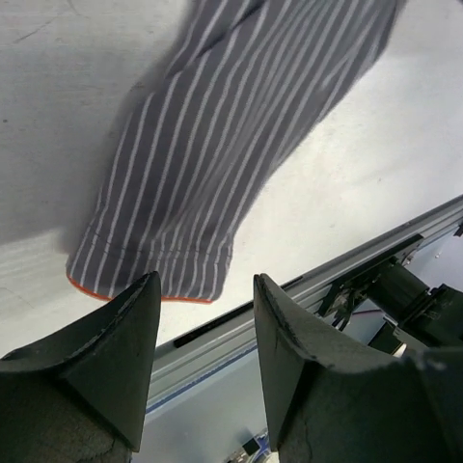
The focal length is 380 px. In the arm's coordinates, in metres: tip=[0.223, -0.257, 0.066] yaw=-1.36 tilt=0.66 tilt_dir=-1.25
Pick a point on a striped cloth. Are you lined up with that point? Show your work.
Striped cloth: at (259, 68)
Going straight down, the gripper lands at: (160, 225)
Offset right in the image ≈ 0.054 m
Offset up in the image ≈ 0.057 m
Image right, in the arm's axes = (cos(yaw), sin(yaw)) = (cos(-1.36), sin(-1.36)) = (0.209, -0.978)
Image up, in the arm's axes = (-sin(yaw), cos(yaw)) = (0.978, 0.209)
Move = offset right · image right + offset up · image up = 0.054 · (0.209, -0.978) + 0.057 · (0.978, 0.209) = (0.067, -0.041) m
Goal = tip + move = (0.223, -0.257) + (0.067, -0.041) = (0.290, -0.298) m
Length of the move = √(0.067² + (-0.041)²) = 0.079 m
Lined up (within 0.02 m)? 0.079 ≥ 0.02, so no
